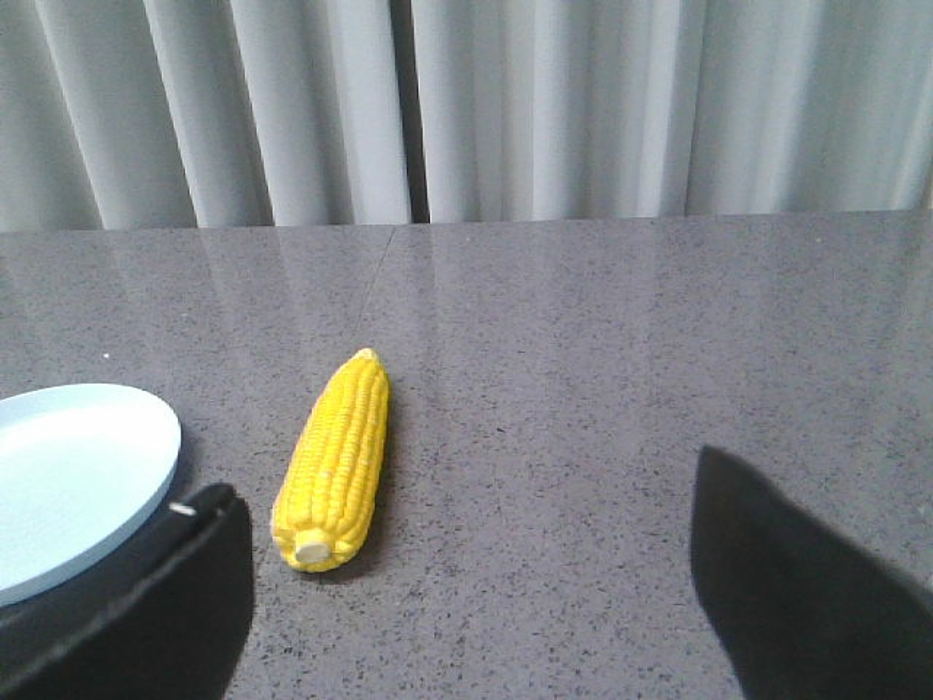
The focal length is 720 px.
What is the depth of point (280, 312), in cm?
62.2
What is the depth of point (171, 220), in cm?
83.4
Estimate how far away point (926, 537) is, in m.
0.37
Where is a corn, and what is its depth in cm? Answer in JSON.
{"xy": [322, 511], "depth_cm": 35.1}
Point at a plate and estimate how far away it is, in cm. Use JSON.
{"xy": [89, 451], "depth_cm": 46.2}
